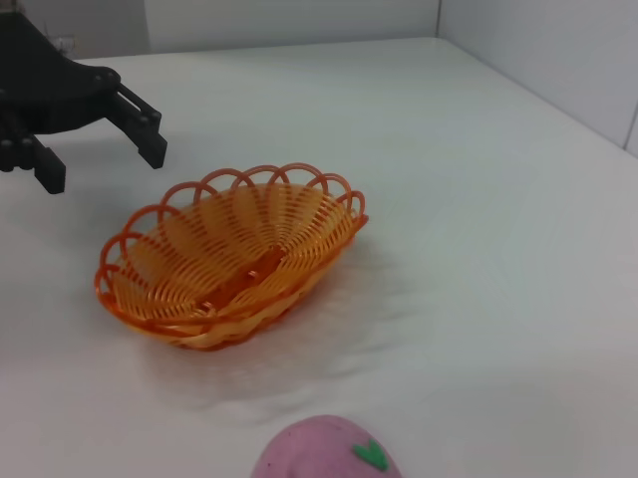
Camera distance of the spot at (273, 195)?
A) 97 millimeters B) 390 millimeters C) 194 millimeters
B)
The spot at (433, 127): less than 200 millimeters from camera?
A) Yes B) No
B)
Distance from the spot at (448, 347) to the spot at (268, 199)?
A) 71 millimeters B) 639 millimeters C) 307 millimeters D) 147 millimeters
D)
Range to the spot at (27, 199)?
A) 446 millimeters B) 938 millimeters
A)
